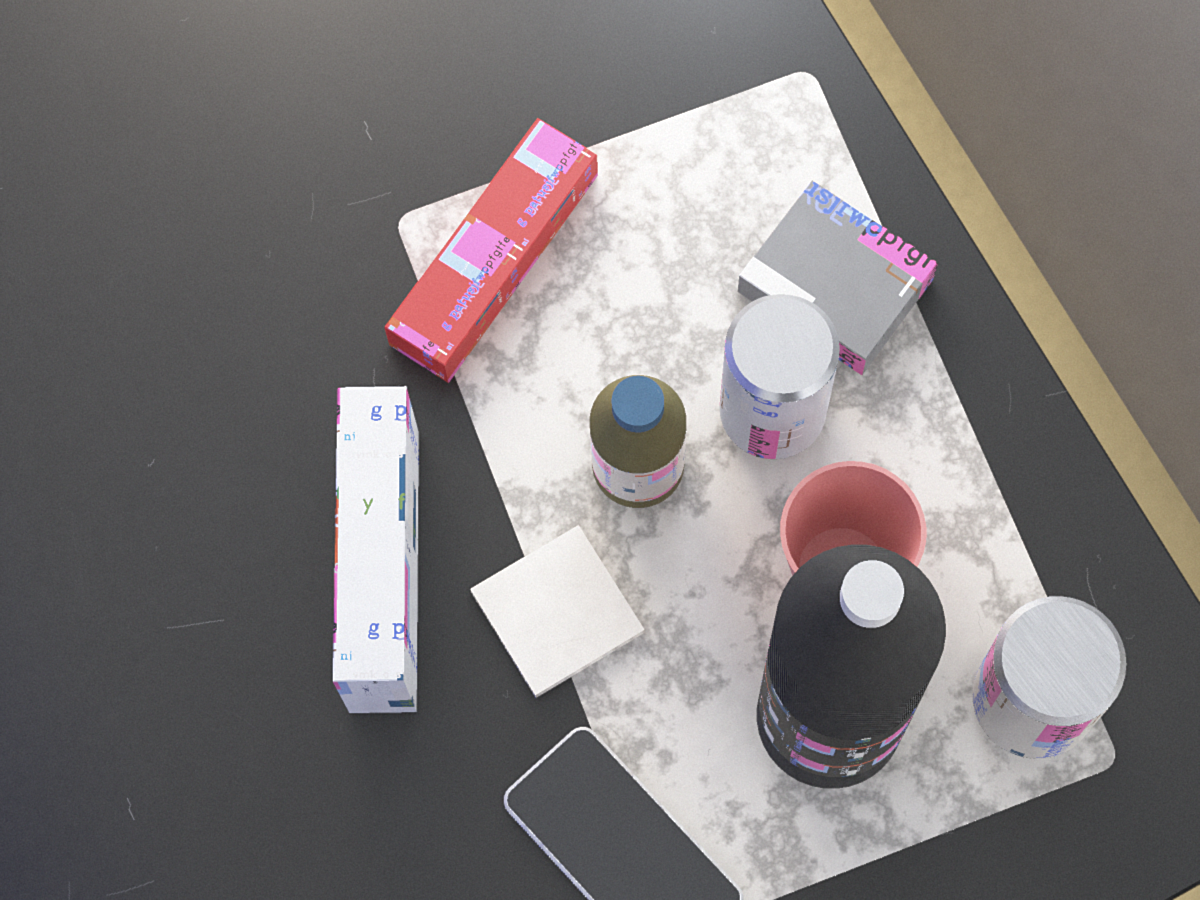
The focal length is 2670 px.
**Question:** how far apart the can at x=1048, y=677 and point x=260, y=591
Round it. Tell me briefly.
**Answer:** approx 0.5 m

**Question:** I need to know if the bottle at x=638, y=440 is closer than 0.7 m to the camera.
**Answer:** no

**Question:** Depth estimate for the can at x=1048, y=677, please. Round it. Tell me briefly.
**Answer:** Around 1.5 m.

**Question:** Give me the range from the camera to the box at x=492, y=250. Round it. Tell me briefly.
**Answer:** I'd say 1.6 m.

**Question:** Next: point x=793, y=226 or point x=1142, y=412, which is closer to the camera? Tell me briefly.
**Answer:** That would be point x=793, y=226.

**Question:** Is point x=1017, y=75 further away from the camera than point x=763, y=442?
**Answer:** yes

